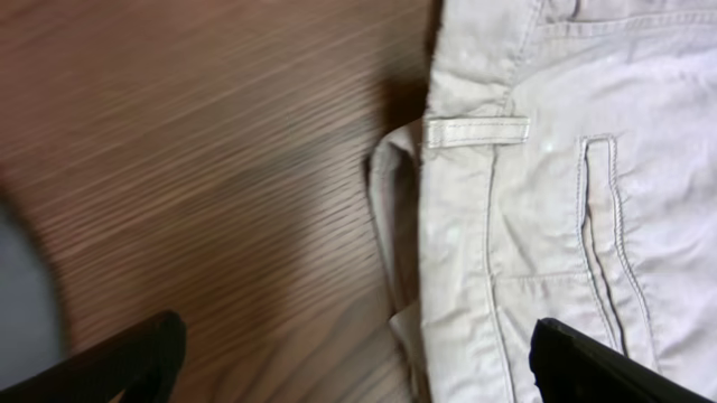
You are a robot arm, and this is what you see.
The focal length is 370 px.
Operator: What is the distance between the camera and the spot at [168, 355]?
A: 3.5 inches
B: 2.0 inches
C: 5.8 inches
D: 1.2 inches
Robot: A
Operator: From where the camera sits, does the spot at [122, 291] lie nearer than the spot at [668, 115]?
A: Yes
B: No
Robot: A
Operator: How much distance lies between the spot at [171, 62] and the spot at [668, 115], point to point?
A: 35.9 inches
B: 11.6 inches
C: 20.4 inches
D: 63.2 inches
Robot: B
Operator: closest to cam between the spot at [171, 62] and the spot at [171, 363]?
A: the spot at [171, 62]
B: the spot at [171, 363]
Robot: B
